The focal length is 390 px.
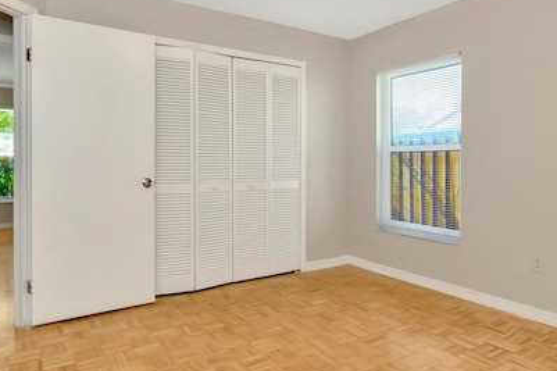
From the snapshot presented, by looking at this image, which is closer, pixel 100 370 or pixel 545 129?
pixel 100 370

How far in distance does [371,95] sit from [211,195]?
201 cm

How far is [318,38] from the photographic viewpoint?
417 cm

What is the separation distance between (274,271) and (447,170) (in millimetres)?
1897

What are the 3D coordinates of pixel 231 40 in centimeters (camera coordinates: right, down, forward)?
(-45, -135, 359)

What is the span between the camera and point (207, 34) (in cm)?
345

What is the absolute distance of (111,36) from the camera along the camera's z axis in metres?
2.83

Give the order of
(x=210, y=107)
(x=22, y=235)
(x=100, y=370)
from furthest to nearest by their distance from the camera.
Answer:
(x=210, y=107) > (x=22, y=235) > (x=100, y=370)

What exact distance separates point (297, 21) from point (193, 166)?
5.81ft

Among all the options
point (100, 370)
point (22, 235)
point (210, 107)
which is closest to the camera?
point (100, 370)

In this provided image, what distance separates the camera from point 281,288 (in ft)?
11.8

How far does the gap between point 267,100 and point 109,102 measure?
1.52 meters

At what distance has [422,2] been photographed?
333 cm

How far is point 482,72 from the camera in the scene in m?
3.17

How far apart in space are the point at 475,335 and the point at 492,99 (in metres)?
1.77

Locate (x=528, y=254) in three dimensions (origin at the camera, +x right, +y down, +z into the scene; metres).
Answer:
(1.83, 0.50, 2.97)

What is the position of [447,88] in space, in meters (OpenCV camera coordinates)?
(1.53, -0.89, 3.56)

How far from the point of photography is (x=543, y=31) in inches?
110

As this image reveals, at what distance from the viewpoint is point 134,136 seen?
297 centimetres

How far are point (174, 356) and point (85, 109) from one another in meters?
1.78

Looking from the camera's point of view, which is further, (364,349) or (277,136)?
(277,136)

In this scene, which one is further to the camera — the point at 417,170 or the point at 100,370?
the point at 417,170

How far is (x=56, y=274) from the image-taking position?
2721mm
